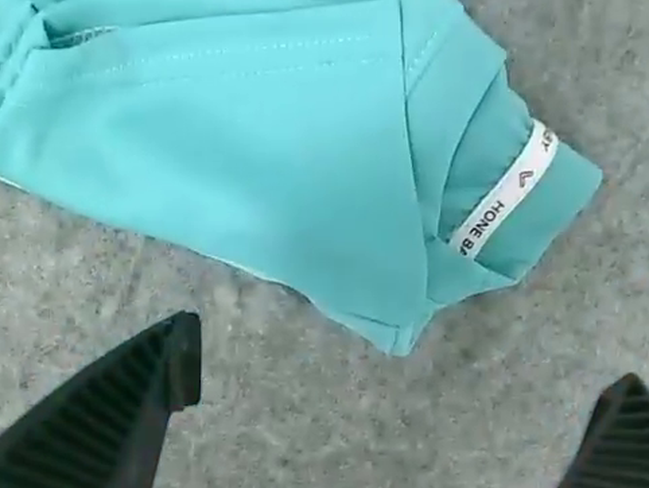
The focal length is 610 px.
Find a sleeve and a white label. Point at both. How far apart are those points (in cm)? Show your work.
Sleeve: pixel (241, 138), depth ≈ 18.6 cm
White label: pixel (502, 192), depth ≈ 19.3 cm
Difference across the image ≈ 8.4 cm
Depth difference = 19.3 − 18.6 = 0.7 cm
Distance = √(difference across the image² + depth difference²) = √(8.4² + 0.7²) = 8.4 cm
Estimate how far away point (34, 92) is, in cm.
17.6
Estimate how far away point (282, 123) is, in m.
0.187
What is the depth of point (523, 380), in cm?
23.7
